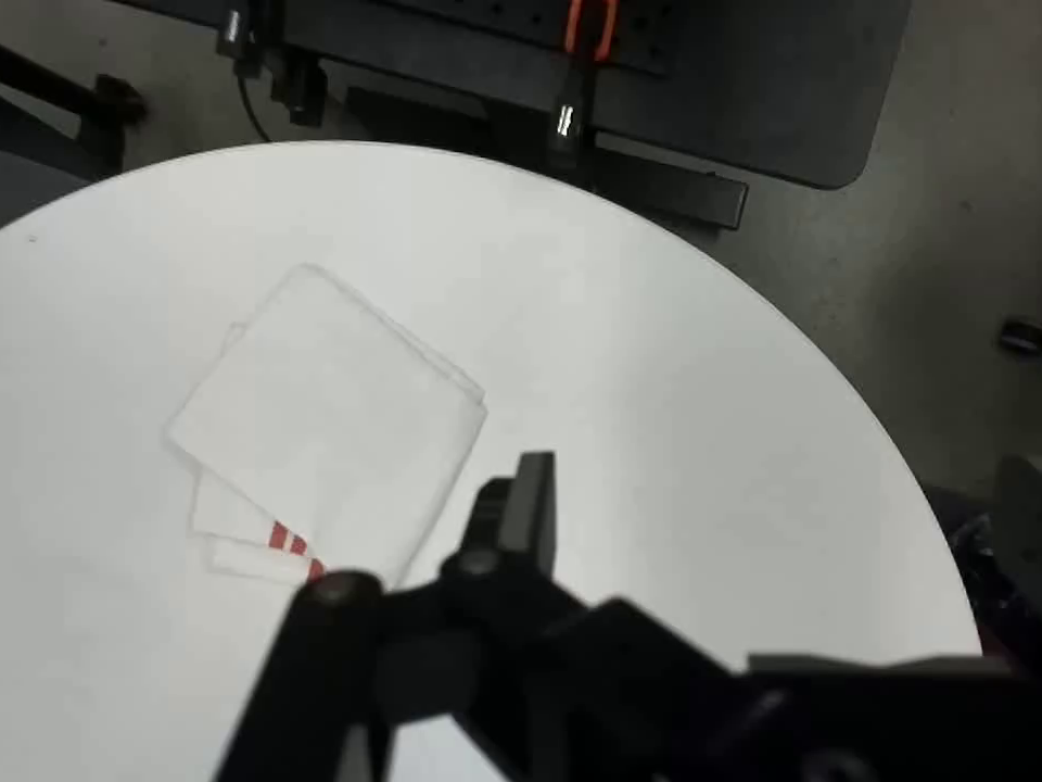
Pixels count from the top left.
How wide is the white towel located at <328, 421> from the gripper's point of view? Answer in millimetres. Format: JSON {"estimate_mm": 180}
